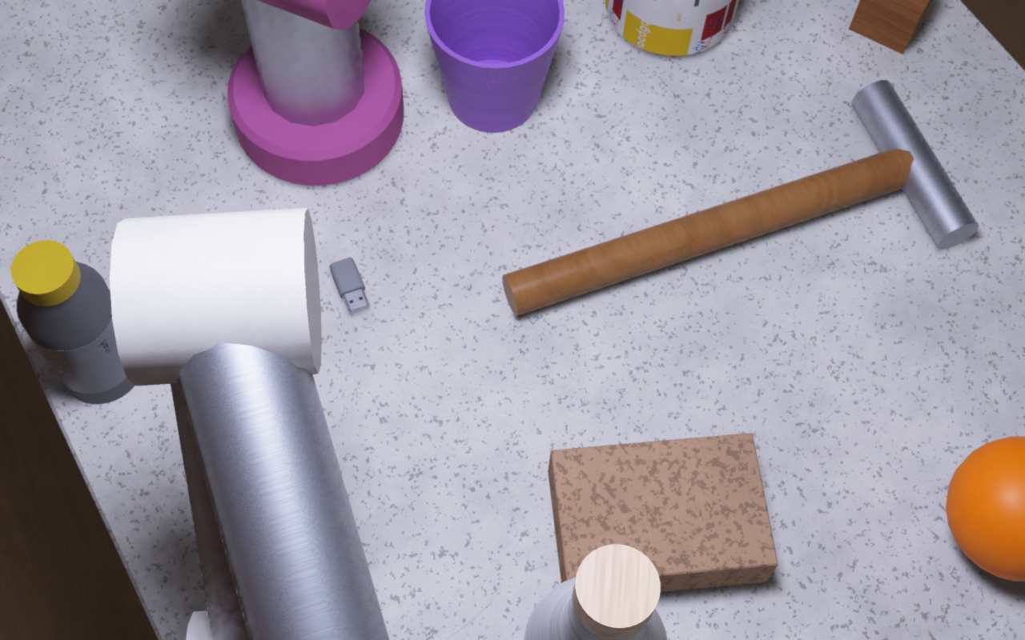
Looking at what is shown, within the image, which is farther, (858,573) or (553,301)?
(553,301)

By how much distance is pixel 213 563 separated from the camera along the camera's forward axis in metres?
0.532

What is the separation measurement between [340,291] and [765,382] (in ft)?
0.816

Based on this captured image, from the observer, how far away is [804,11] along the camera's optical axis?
0.881 m

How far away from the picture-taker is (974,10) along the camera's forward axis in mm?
1923

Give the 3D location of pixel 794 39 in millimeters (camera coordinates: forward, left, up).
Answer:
(870, -184, 183)

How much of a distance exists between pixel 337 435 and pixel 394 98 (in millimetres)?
208

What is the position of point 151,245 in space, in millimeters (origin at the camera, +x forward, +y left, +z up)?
(476, 129, 27)

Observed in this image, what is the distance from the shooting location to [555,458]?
2.293 ft

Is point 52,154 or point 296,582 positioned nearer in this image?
point 296,582

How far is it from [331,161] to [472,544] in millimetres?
241

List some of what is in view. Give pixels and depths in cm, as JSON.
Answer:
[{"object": "bottle", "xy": [70, 321], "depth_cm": 66.4}, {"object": "plug", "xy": [349, 285], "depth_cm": 77.1}]

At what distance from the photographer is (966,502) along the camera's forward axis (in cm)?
67.8

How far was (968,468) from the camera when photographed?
68.6 centimetres

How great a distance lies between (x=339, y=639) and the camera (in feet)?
1.538

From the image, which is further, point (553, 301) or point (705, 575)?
point (553, 301)

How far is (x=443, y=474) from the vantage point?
0.729 metres

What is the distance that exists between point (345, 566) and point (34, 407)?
124.4 centimetres
